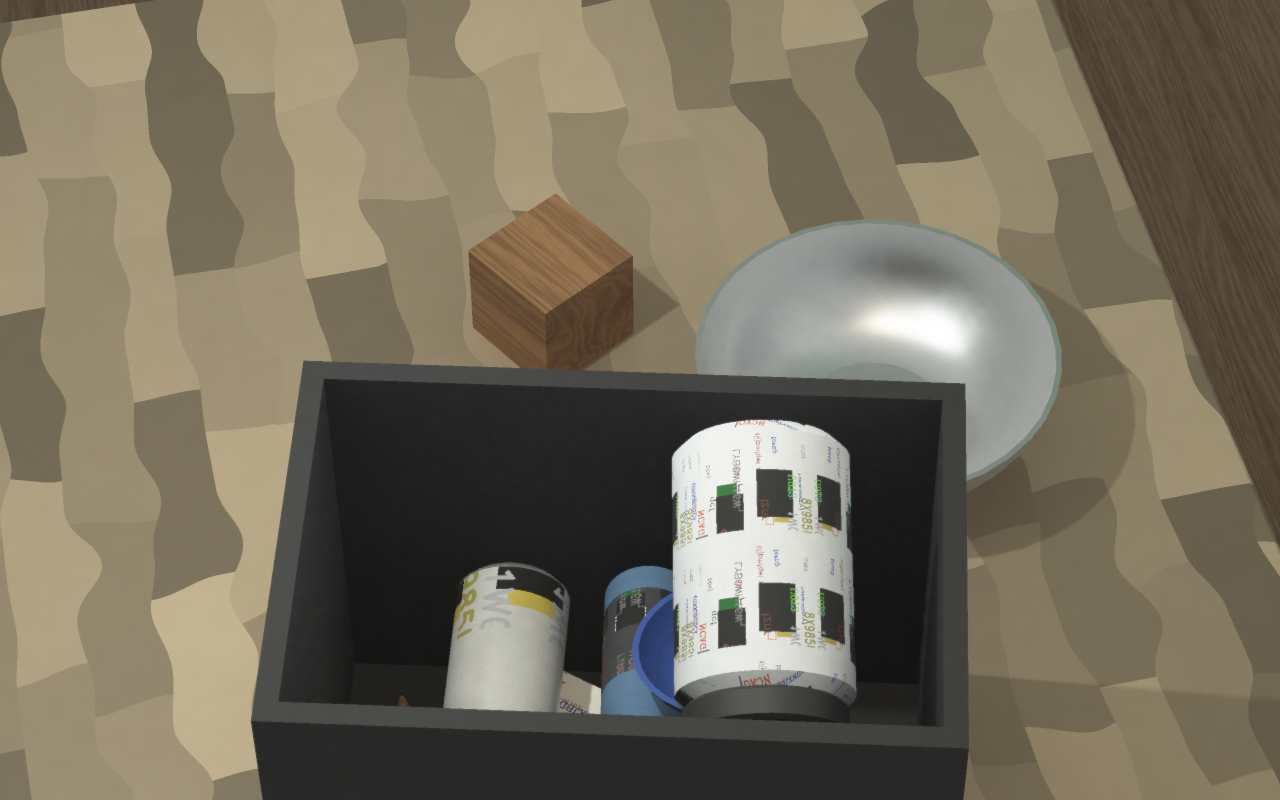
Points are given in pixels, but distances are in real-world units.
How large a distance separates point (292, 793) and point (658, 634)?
20.0 cm

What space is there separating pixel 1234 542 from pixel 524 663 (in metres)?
0.413

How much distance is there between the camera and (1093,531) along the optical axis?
1.867 meters

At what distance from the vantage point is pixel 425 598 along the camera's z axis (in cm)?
176.8

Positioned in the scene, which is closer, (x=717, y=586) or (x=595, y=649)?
(x=717, y=586)

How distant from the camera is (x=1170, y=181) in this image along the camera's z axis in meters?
3.250

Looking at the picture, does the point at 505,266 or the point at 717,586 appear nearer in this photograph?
the point at 717,586

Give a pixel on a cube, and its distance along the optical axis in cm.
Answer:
(551, 289), 189.4 cm

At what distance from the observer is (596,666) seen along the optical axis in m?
1.803

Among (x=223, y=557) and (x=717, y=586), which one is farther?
(x=223, y=557)

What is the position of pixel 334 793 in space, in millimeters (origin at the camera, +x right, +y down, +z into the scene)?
(-131, 169, 1562)

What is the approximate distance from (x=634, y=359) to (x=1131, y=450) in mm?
267

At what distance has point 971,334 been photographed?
193.0 centimetres

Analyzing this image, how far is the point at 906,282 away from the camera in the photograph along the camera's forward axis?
1.943 metres

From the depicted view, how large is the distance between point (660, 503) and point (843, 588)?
156 mm

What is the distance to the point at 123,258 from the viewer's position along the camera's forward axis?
199.4 cm

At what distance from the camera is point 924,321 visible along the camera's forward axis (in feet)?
6.369

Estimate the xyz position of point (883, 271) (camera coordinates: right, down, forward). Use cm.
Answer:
(13.0, -6.9, 194.3)
